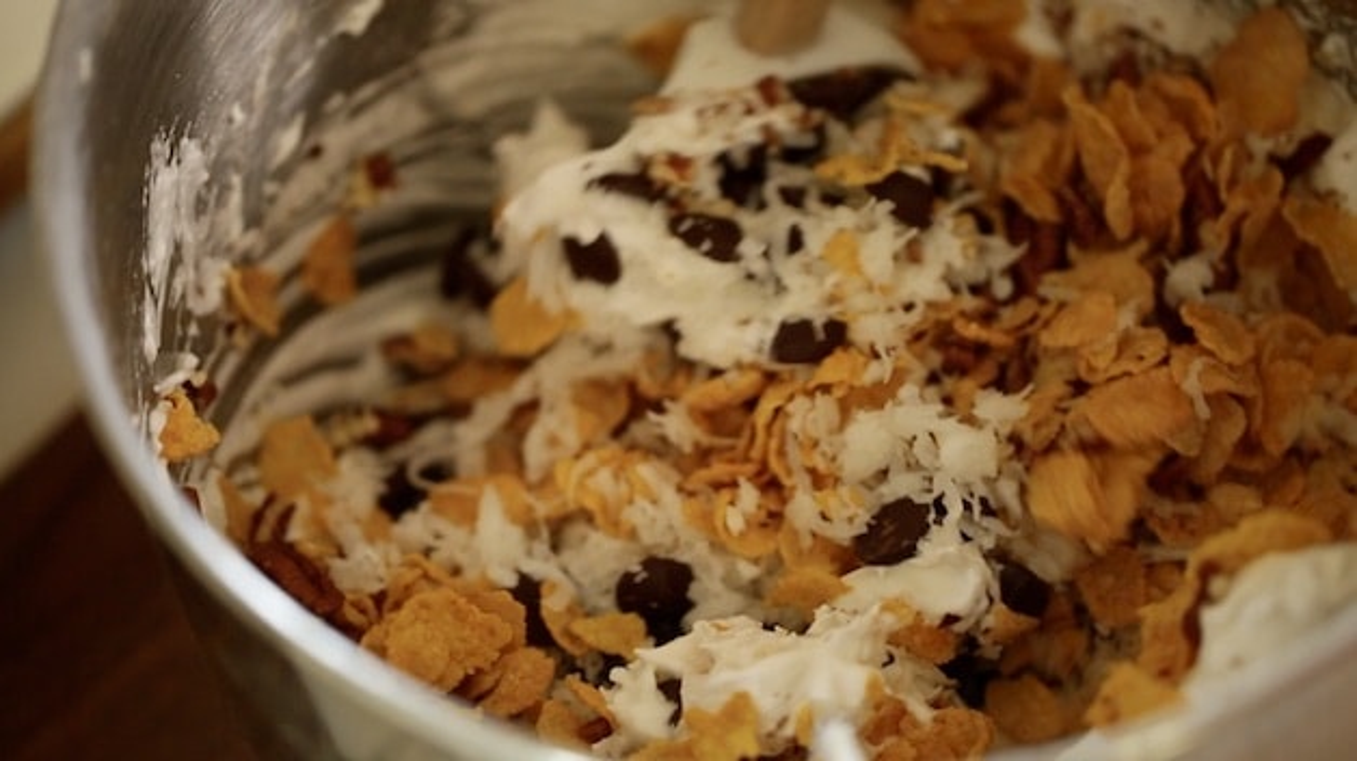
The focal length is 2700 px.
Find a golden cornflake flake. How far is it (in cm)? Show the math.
Position in the image: (439, 638)
Endpoints: (364, 638), (508, 638)
Apparent size = 508 - 364 = 144 px
Physical size ≈ 2.4 cm
Depth = focal length · physical size / apparent size = 2700 · 2.4 / 144 = 45.0 cm
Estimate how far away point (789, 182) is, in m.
0.501
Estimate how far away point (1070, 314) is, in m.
0.473
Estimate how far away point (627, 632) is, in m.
0.464
